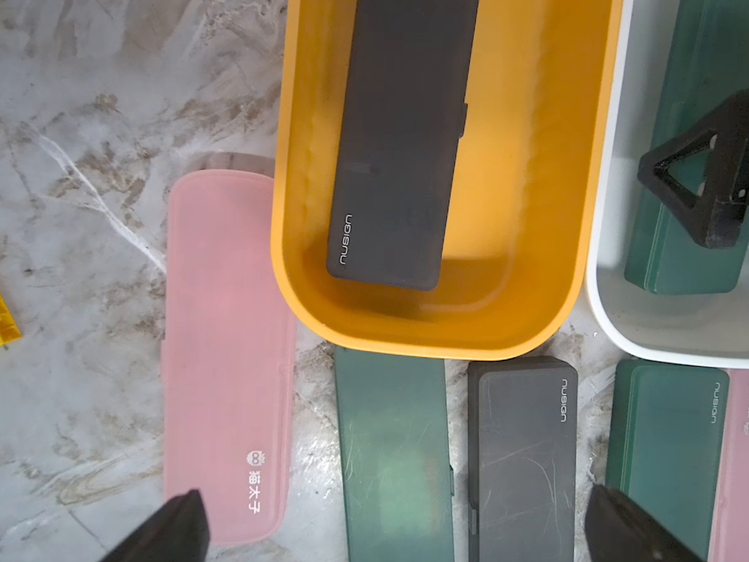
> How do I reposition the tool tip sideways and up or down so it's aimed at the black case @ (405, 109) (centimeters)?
Right by 0.5 cm and up by 6.2 cm.
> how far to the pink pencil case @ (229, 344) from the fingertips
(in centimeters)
18.7 cm.
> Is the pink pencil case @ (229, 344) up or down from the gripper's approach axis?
Down.
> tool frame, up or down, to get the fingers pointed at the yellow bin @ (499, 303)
Down.
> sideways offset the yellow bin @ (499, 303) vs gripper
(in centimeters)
Right by 6.6 cm.
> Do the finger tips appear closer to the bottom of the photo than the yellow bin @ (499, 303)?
Yes.
